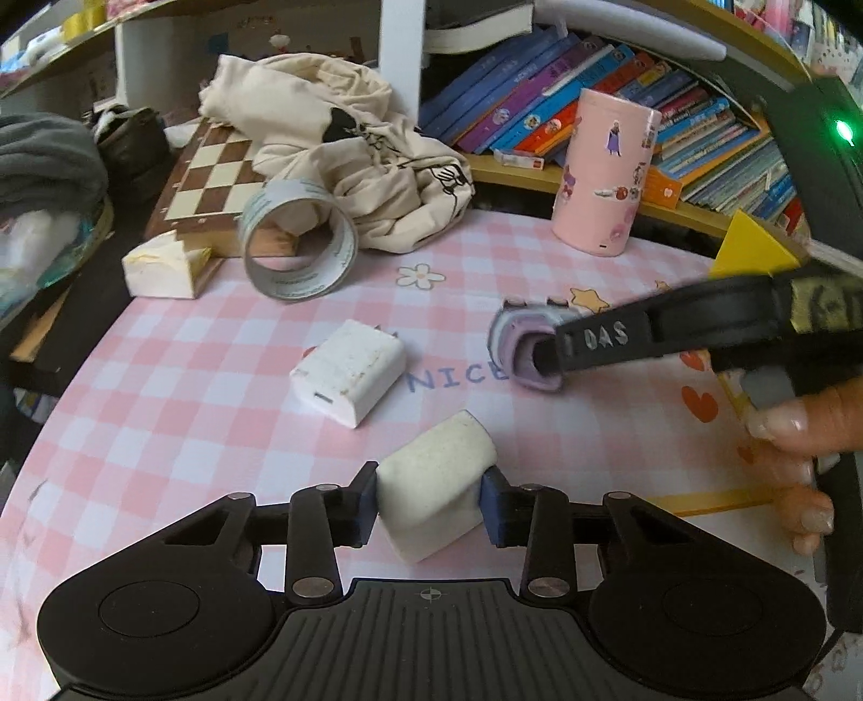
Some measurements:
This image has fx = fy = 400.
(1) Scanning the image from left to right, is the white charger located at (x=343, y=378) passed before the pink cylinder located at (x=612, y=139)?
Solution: yes
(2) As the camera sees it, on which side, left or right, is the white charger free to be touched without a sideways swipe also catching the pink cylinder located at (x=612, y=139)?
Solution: left
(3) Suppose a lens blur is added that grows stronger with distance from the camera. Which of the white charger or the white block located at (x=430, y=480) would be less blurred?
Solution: the white block
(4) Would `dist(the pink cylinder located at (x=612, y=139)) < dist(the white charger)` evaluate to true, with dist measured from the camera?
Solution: no
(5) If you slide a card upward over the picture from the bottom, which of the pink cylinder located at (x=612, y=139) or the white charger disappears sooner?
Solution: the white charger
